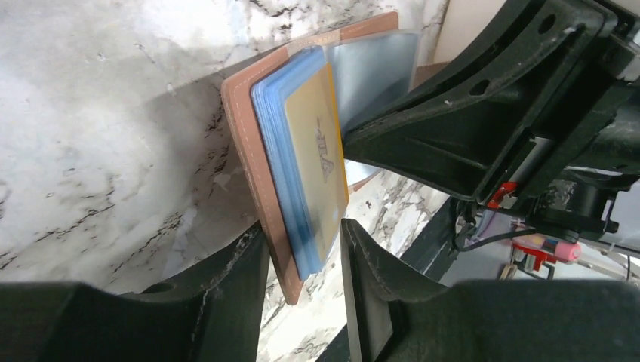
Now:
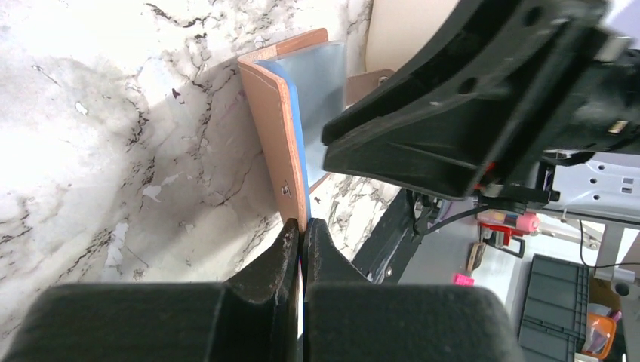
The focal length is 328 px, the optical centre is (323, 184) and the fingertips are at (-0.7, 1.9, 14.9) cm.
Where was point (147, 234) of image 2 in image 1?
[212, 222]
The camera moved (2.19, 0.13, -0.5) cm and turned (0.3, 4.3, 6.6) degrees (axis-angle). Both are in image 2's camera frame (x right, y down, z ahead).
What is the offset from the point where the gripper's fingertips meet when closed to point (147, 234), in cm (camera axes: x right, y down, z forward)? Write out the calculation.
Same point in image 1: (212, 222)
Lens distortion: small
Corrected for the turn = (212, 222) rotated by (-0.3, -4.3, -6.6) degrees = (189, 239)
Parallax in x = 189 - 147 = 42 px
Pixels from centre = 189 - 323 = -134 px
Depth = (focal length · move right - pixels from centre · move ahead) / parallax = (328 · 2.19 - (-134) · (-0.5)) / 42 = (718.32 - 67) / 42 = 651.32 / 42 = 15.5 cm
Right of the camera = (x - centre x) · depth / focal length = (147 - 323) · 15.5 / 328 = -8.3 cm
Down from the camera = (y - centre y) · depth / focal length = (234 - 184) · 15.5 / 328 = 2.4 cm
From the fingertips = (right, down, depth) - fingertips = (-8.3, 2.4, 15.5) - (-0.7, 1.9, 14.9) = (-7.6, 0.5, 0.6) cm
Is that point where the fingertips would close? no
